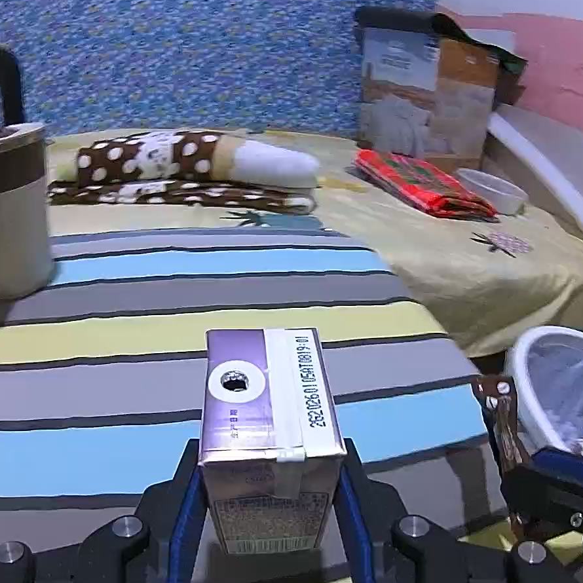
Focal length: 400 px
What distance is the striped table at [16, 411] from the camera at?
From the look of it, the striped table is 20.0 cm from the camera.
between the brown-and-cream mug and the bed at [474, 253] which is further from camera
Comparing the bed and the brown-and-cream mug, the more distant object is the bed.
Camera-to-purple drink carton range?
The camera is separated from the purple drink carton by 9.7 cm.
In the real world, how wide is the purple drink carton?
A grasp on the purple drink carton requires a jaw opening of about 3.5 cm.
